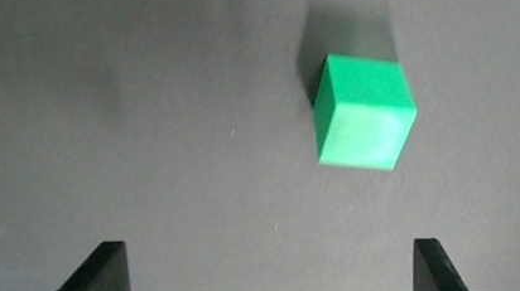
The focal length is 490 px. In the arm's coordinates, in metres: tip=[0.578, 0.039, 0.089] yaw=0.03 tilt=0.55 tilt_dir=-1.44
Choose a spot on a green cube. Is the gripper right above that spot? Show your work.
Green cube: pixel (365, 115)
Where the gripper would land: (267, 102)
Gap right in the picture ≈ 0.041 m
Gap up in the picture ≈ 0.018 m (measured in the arm's xy plane; from this camera angle, the point appears below the landing spot)
Picture right, in the arm's axes = (cos(yaw), sin(yaw)) = (cos(0.03), sin(0.03)) = (1.000, 0.030)
Picture up, in the arm's axes = (-sin(yaw), cos(yaw)) = (-0.030, 1.000)
Move = gap right × picture right + gap up × picture up = 0.041 × (1.000, 0.030) + 0.018 × (-0.030, 1.000) = (0.040, 0.019) m
New position = tip + move = (0.578, 0.039) + (0.040, 0.019) = (0.618, 0.058) m
Length of the move = √(0.040² + 0.019²) = 0.044 m
Lined up (within 0.02 m)? 0.044 ≥ 0.02, so no
